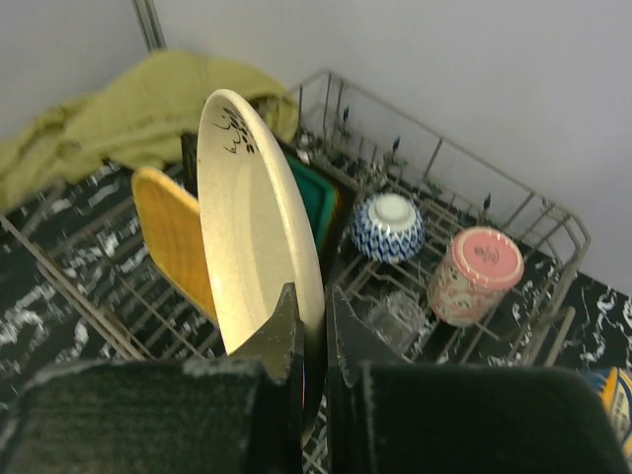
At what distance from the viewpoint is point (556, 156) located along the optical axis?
0.53 metres

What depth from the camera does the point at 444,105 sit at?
0.56 m

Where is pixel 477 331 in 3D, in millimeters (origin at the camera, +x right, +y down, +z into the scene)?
(235, 134, 574)

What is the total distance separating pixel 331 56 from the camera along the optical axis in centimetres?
61.8

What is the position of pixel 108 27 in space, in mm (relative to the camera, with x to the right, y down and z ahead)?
(-407, -411, 734)

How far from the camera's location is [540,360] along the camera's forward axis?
0.56 metres

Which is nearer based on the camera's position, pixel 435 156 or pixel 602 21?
pixel 602 21

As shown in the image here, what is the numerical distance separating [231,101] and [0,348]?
57.6 centimetres

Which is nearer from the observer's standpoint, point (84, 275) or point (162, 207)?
point (162, 207)

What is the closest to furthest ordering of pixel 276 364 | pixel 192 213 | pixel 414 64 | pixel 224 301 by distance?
pixel 276 364 < pixel 224 301 < pixel 192 213 < pixel 414 64

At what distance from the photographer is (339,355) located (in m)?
0.08

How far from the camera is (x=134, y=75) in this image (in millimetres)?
722

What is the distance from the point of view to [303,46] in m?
0.64

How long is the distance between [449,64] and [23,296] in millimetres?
683

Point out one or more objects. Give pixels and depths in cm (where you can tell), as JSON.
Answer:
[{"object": "cream round plate", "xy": [252, 227], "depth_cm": 20.1}, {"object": "clear glass", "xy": [395, 316]}, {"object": "blue-and-white bowl", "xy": [388, 227], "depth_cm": 55.9}, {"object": "teal square plate", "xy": [318, 193], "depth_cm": 44.3}, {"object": "pink cup", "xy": [476, 276], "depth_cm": 44.4}]

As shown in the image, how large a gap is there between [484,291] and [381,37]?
37.8cm

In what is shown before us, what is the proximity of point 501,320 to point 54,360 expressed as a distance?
635 mm

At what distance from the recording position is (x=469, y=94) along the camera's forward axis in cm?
53.3
